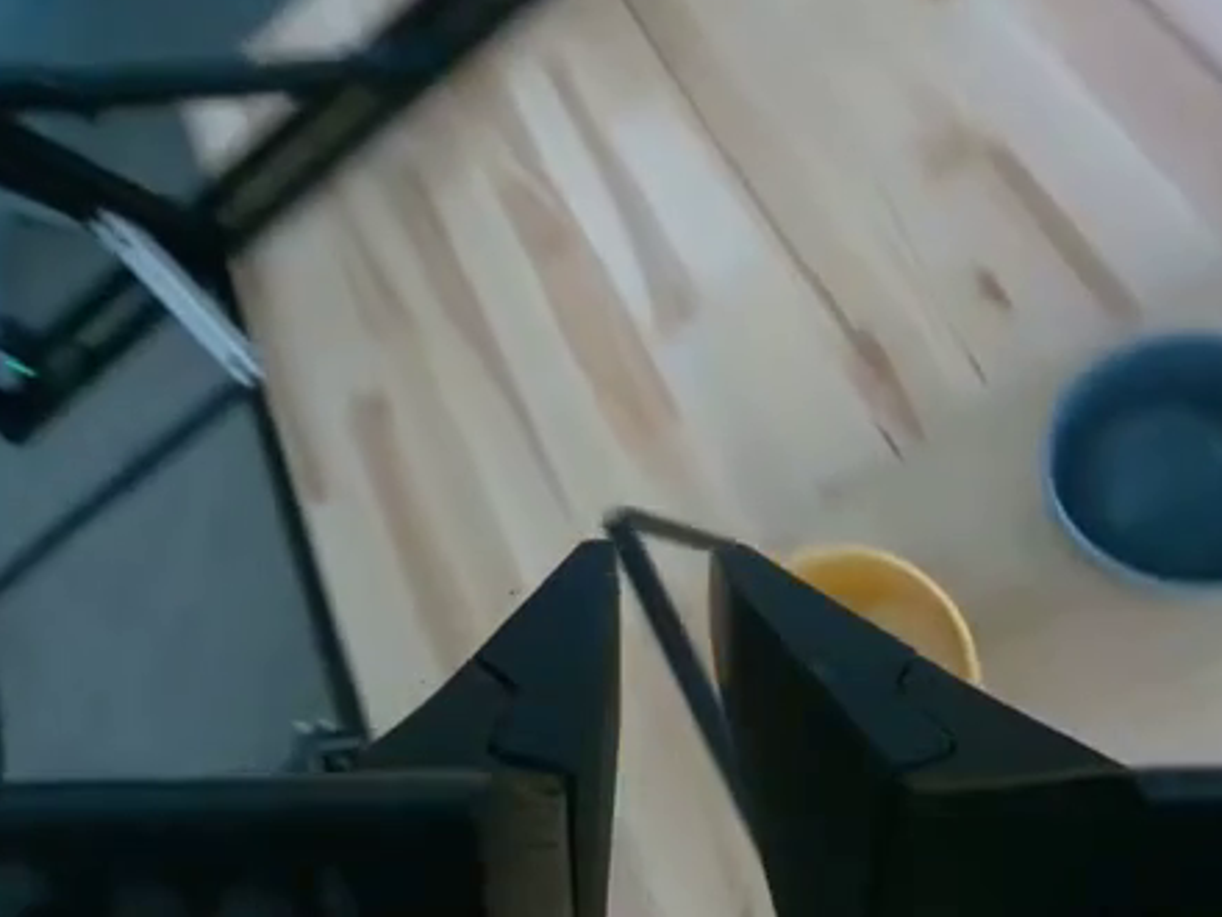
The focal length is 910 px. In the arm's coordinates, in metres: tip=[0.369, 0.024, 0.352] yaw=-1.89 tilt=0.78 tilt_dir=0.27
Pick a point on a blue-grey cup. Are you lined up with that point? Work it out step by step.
Blue-grey cup: at (1203, 440)
Where the gripper would land, going straight down: (991, 648)
Error right in the image ~ 0.087 m
Error up in the image ~ 0.078 m
Image right, in the arm's axes = (cos(yaw), sin(yaw)) = (cos(-1.89), sin(-1.89)) = (-0.314, -0.949)
Image up, in the arm's axes = (-sin(yaw), cos(yaw)) = (0.949, -0.314)
Move = error right * image right + error up * image up = 0.087 * (-0.314, -0.949) + 0.078 * (0.949, -0.314) = (0.047, -0.107) m
New position = tip + move = (0.369, 0.024) + (0.047, -0.107) = (0.416, -0.083) m
Distance to move = sqrt(0.047**2 + (-0.107)**2) = 0.117 m
Lined up (within 0.02 m)? 0.117 >= 0.02, so no
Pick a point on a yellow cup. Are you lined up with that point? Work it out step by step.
Yellow cup: at (865, 579)
Where the gripper would land, going straight down: (991, 648)
Error right in the image ~ -0.029 m
Error up in the image ~ 0.022 m
Image right, in the arm's axes = (cos(yaw), sin(yaw)) = (cos(-1.89), sin(-1.89)) = (-0.314, -0.949)
Image up, in the arm's axes = (-sin(yaw), cos(yaw)) = (0.949, -0.314)
Move = error right * image right + error up * image up = -0.029 * (-0.314, -0.949) + 0.022 * (0.949, -0.314) = (0.030, 0.021) m
New position = tip + move = (0.369, 0.024) + (0.030, 0.021) = (0.399, 0.045) m
Distance to move = sqrt(0.030**2 + 0.021**2) = 0.037 m
Lined up (within 0.02 m)? 0.037 >= 0.02, so no
